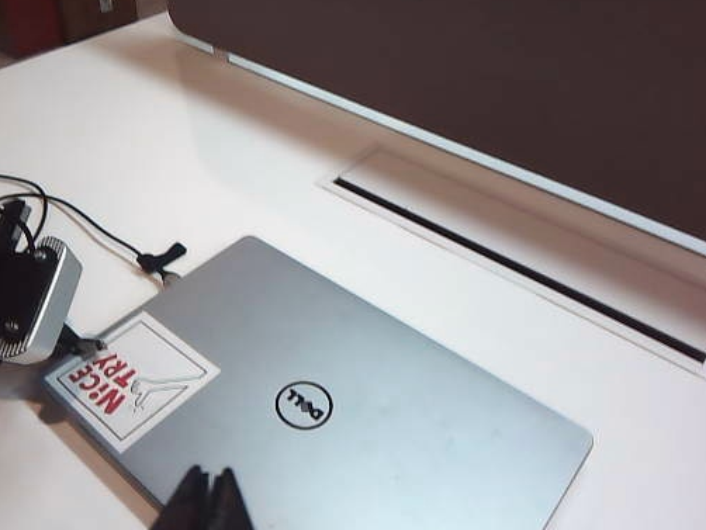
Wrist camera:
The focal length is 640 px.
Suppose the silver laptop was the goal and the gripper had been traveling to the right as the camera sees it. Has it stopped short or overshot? stopped short
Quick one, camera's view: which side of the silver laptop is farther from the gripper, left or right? right
